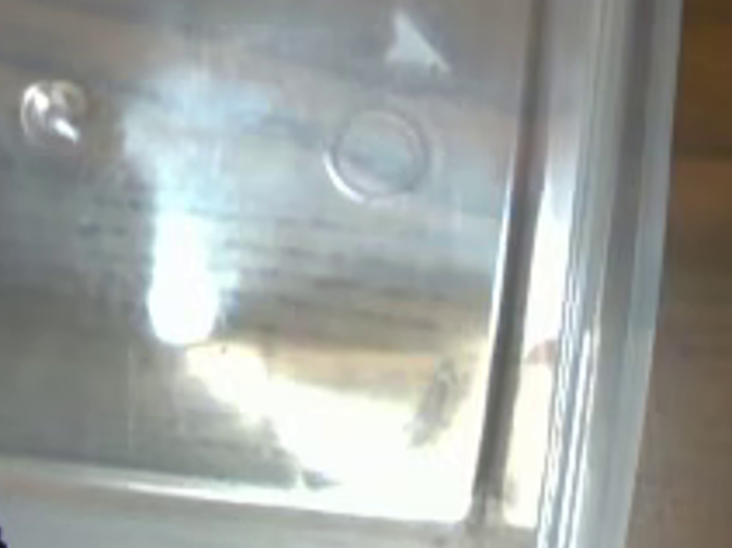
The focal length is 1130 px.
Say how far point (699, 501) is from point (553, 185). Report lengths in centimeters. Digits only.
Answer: 7.4
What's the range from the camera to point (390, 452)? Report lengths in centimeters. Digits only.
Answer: 23.5
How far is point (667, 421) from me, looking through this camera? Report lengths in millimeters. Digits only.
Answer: 221
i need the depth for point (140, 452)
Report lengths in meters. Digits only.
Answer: 0.245
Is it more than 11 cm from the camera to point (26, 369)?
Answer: yes
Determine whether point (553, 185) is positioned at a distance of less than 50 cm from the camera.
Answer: yes
